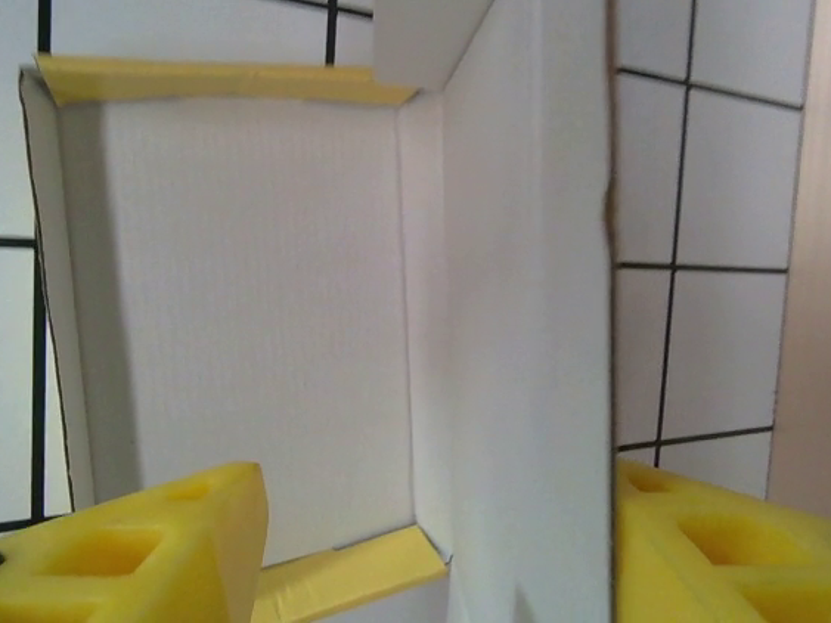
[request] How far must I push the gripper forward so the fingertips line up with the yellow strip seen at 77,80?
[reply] About 12.3 cm
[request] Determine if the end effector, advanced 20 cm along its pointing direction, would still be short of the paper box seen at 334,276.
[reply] No
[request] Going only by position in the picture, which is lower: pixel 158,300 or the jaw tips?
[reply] The jaw tips
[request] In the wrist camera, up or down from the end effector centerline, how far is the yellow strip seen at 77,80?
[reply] 4.6 cm up
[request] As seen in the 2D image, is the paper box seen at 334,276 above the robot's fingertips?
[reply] Yes
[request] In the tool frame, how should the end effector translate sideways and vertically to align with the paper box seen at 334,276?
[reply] 3.2 cm left, 3.8 cm down
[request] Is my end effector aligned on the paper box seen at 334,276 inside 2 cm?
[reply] No
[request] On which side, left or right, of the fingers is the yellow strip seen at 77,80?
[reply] Left
